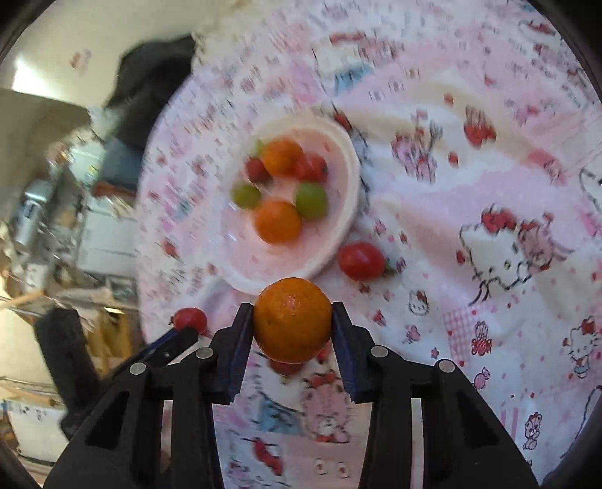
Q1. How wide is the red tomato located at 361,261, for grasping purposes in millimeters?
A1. 32 mm

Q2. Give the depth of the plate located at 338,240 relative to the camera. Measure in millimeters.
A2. 168 mm

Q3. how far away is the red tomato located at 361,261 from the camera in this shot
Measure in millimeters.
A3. 153 mm

